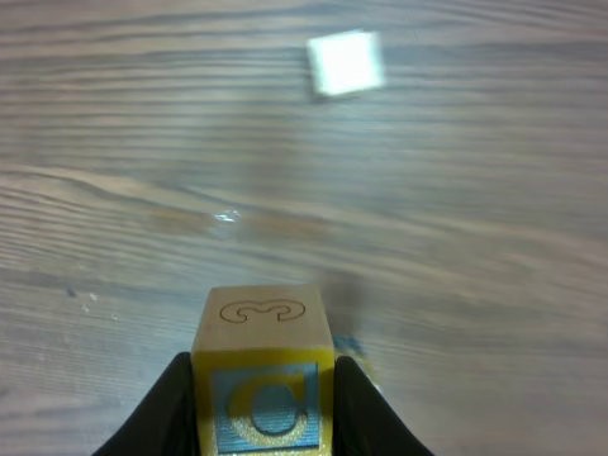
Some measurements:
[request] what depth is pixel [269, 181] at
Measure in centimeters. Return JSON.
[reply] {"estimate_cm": 26.1}
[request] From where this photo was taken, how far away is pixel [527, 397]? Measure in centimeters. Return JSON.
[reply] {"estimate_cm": 30.1}
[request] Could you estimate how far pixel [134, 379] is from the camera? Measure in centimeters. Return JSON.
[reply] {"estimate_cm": 28.5}
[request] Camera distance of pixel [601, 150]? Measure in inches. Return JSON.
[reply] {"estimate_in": 10.5}
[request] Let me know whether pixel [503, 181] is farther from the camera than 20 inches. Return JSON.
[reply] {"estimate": false}
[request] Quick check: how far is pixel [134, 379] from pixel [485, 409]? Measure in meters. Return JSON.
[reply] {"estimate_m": 0.252}
